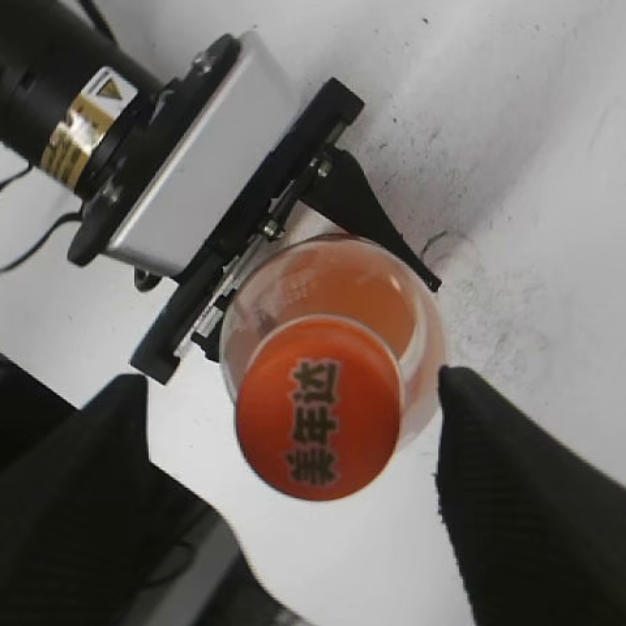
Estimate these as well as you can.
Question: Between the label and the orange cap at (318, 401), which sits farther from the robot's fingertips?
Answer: label

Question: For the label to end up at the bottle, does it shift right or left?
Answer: right

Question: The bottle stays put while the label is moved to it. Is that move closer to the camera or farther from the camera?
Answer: closer

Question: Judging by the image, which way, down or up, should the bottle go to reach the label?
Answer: up

